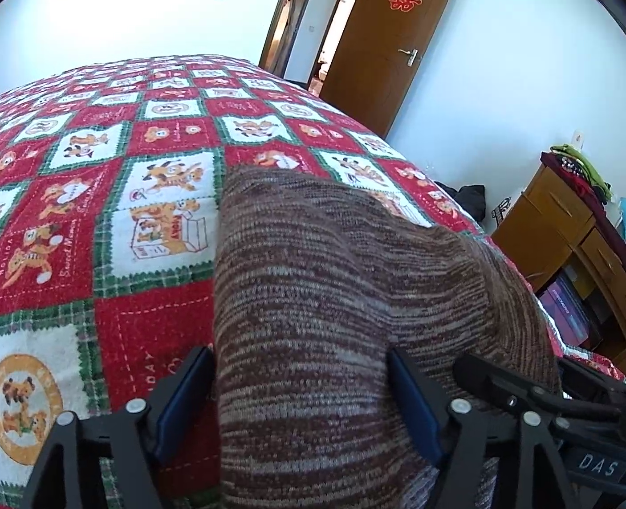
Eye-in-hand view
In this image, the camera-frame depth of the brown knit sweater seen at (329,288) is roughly 9 cm.
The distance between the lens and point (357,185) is 25 cm.
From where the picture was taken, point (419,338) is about 12 cm away.
